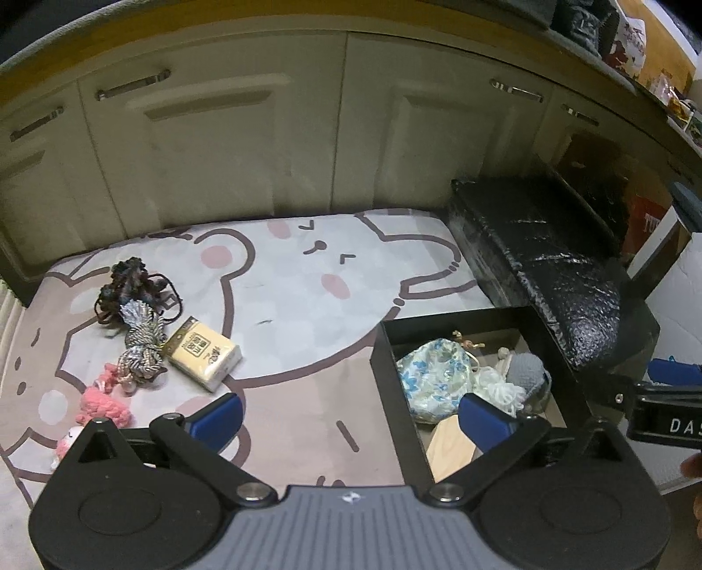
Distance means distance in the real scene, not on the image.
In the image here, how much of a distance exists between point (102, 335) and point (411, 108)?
49.3cm

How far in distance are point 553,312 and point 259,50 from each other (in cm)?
45.3

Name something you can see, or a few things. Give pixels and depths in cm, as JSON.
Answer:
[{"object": "tissue pack", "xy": [204, 353], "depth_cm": 29.8}, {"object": "black wrapped package", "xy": [553, 254], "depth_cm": 36.4}, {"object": "cartoon mat", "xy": [285, 281], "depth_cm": 39.8}, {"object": "dark scrunchie", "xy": [127, 281], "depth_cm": 30.6}, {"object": "blue floral pouch", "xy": [432, 377], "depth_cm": 29.1}, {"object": "open black box", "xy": [461, 317], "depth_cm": 32.2}]

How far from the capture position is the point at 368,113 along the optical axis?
36.0cm

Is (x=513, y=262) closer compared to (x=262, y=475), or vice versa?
(x=262, y=475)

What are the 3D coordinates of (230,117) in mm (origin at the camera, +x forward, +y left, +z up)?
(348, 159, 237)

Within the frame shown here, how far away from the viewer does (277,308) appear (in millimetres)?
370

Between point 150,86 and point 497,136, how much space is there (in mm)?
476

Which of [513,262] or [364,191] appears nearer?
[513,262]

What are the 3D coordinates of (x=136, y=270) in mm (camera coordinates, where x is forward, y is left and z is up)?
(315, 253, 36)

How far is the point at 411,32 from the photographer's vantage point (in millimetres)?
273

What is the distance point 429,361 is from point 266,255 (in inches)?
10.11

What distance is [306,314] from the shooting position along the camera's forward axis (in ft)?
1.204

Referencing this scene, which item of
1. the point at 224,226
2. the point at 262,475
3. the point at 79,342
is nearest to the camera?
the point at 262,475

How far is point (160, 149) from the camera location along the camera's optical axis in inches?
13.78

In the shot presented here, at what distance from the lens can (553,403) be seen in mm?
294

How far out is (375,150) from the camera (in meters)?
0.405

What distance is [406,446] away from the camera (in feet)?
0.818
